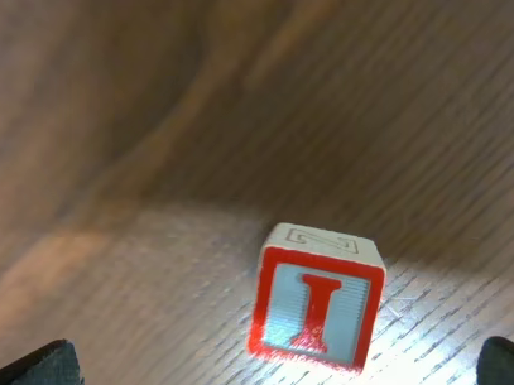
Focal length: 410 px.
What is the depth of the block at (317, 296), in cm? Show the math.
Actual span ≈ 2.8 cm
Edge pixels: (258, 288), (378, 305)
Span in the image = √((378 - 258)² + (305 - 288)²) = 121 px
Distance = focal length × actual span / span in the image = 410 × 2.8 / 121 = 9.5 cm
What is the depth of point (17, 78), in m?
0.129
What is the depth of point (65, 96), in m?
0.128
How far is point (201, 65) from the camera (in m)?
0.121
